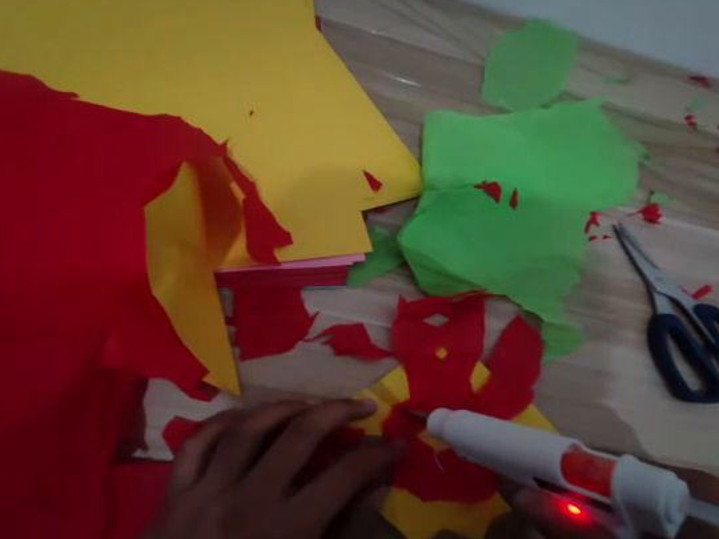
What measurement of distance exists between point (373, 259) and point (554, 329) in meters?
0.13

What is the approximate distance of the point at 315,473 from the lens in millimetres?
190

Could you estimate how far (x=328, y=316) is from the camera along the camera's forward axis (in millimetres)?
249

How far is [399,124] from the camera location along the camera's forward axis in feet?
1.02

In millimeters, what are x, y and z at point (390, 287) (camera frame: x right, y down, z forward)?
(20, 15, 264)

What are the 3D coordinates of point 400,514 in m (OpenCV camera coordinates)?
(0.021, 0.163, 0.209)

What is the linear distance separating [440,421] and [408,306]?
0.276ft

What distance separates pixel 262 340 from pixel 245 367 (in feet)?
0.07

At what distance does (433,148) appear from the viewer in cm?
28.0

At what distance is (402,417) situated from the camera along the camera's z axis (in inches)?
9.11

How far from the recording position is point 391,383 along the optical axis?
0.24 m

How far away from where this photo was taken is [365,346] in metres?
0.24

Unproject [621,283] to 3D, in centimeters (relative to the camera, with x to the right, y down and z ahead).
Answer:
(19.1, 1.4, 29.5)

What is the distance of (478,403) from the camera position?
0.775ft

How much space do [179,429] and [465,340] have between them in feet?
0.55

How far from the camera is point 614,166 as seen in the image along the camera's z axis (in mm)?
305
